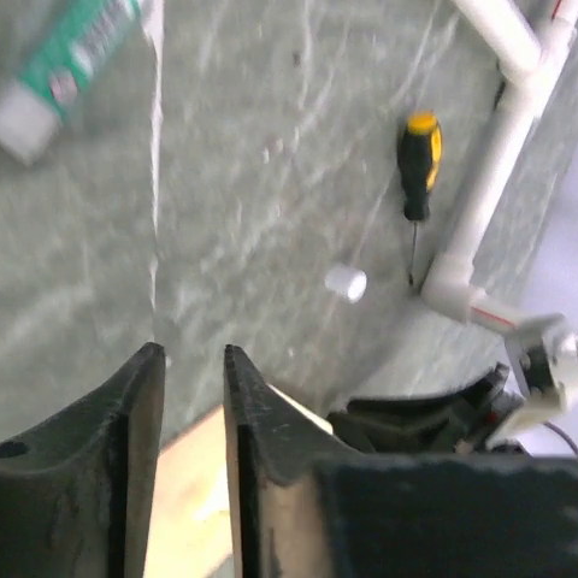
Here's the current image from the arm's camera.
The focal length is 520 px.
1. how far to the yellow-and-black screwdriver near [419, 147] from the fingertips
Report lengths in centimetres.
25.5
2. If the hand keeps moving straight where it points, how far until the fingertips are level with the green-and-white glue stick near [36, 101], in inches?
3.4
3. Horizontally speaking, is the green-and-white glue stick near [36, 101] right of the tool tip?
No.
